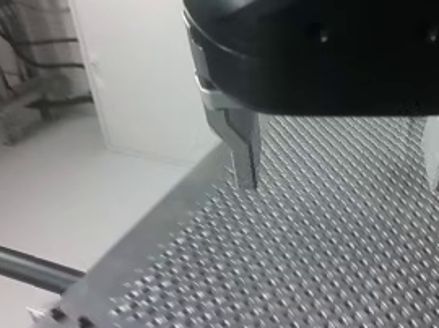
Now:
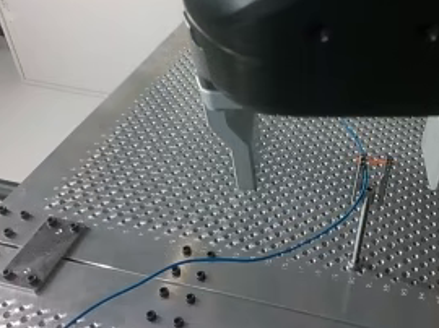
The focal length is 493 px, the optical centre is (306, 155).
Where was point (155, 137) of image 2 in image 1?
[253, 216]
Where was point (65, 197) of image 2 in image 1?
[138, 298]
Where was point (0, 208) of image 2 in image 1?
[54, 311]
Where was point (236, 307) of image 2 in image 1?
out of view
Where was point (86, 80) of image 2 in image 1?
[170, 147]
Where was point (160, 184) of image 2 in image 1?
[260, 284]
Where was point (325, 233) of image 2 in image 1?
out of view
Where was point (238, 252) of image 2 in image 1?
out of view
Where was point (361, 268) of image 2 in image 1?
out of view
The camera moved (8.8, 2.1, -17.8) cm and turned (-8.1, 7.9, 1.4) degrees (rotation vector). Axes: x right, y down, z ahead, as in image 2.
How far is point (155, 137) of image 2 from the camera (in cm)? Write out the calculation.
Same point in image 1: (253, 216)
Lens distortion: small
Without the rotation = (253, 216) rotated by (8.1, -7.9, -1.4) degrees = (184, 149)
Shift in x = 184 − 155 = 29 px
Pixels from centre = 184 − 306 = -122 px
Depth = (focal length × move right − pixels from centre × move ahead) / shift = (493 × 8.8 − (-122) × (-17.8)) / 29 = (4338.4 − 2171.6) / 29 = 2166.8 / 29 = 74.7 cm
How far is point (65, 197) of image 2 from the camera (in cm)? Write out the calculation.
Same point in image 1: (138, 298)
Lens distortion: small
Without the rotation = (138, 298) rotated by (8.1, -7.9, -1.4) degrees = (68, 236)
Shift in y = 236 − 197 = 39 px
Pixels from centre = 236 − 155 = 81 px
Depth = (focal length × move down − pixels from centre × move ahead) / shift = (493 × 2.1 − 81 × (-17.8)) / 39 = (1035.3 − (-1441.8)) / 39 = 2477.1 / 39 = 63.5 cm
